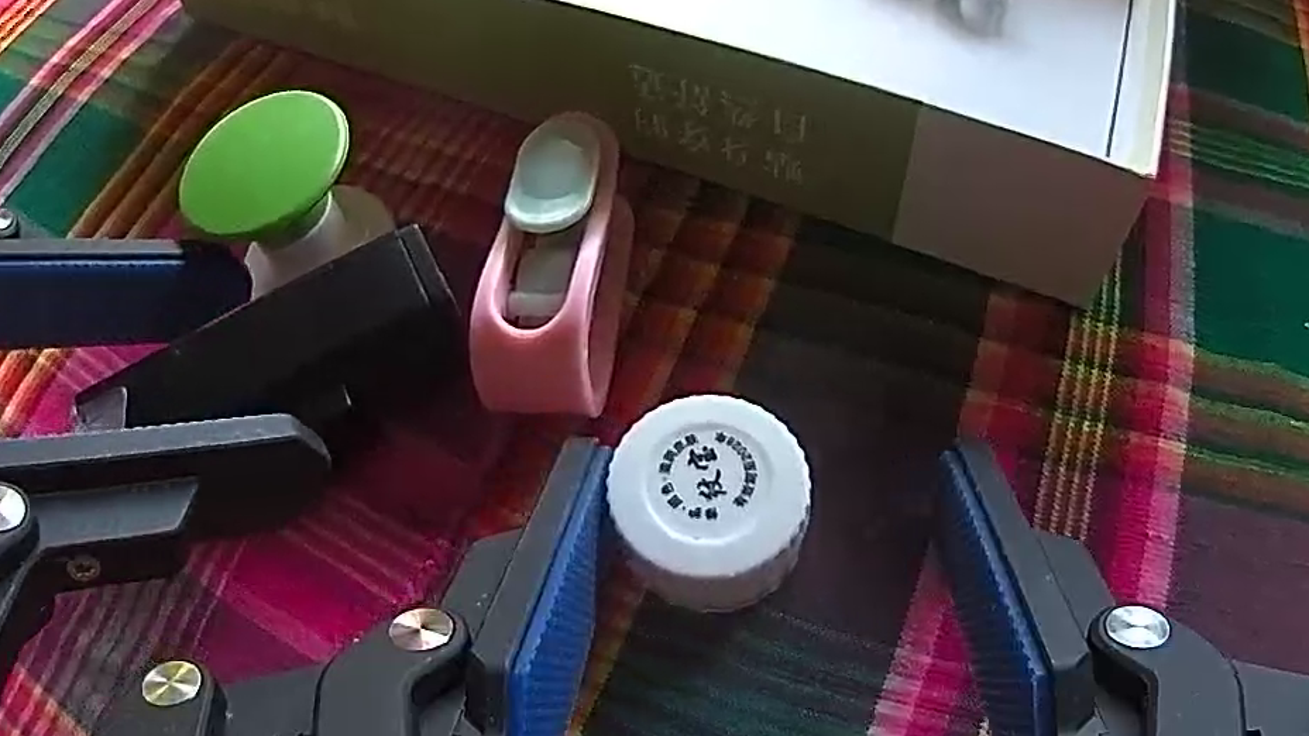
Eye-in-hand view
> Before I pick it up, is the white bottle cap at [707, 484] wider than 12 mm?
Yes
